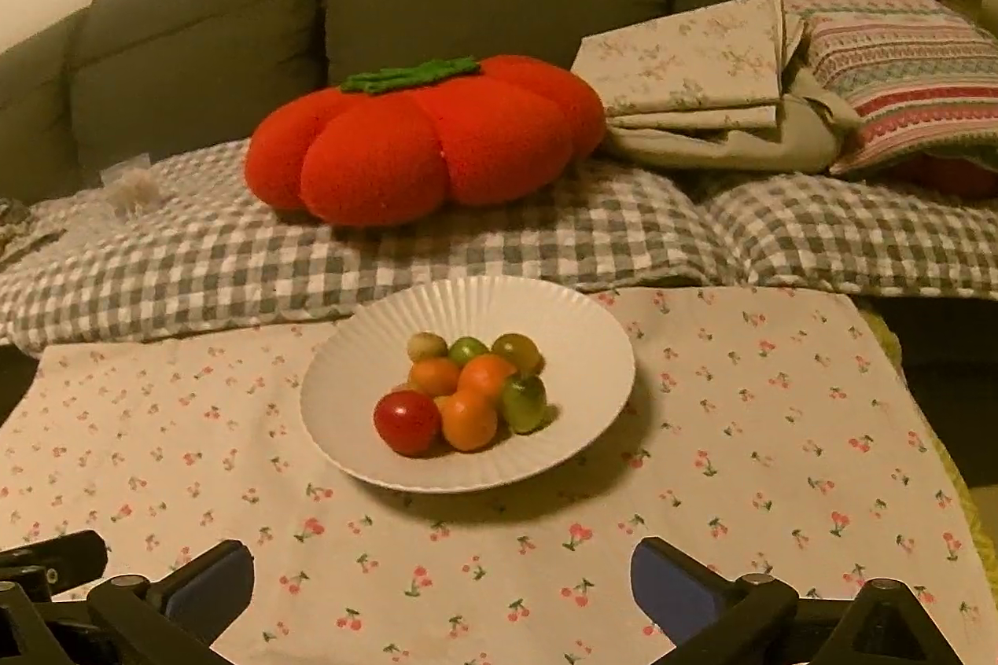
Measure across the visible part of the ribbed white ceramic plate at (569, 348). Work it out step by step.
True size: about 21.2 cm
Opposite edges: (299, 416), (633, 353)
Size in the image = sqrt((633 - 299)^2 + (416 - 353)^2) = 340 px
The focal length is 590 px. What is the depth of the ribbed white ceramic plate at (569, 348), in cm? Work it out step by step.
Distance = focal length * true size / size in the image = 590 * 21.2 / 340 = 36.8 cm
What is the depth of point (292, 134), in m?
0.484
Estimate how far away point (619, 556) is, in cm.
29.0
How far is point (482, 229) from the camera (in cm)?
49.8
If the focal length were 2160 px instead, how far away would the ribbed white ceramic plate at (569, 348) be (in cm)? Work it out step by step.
Distance = focal length * true size / size in the image = 2160 * 21.2 / 340 = 134.7 cm
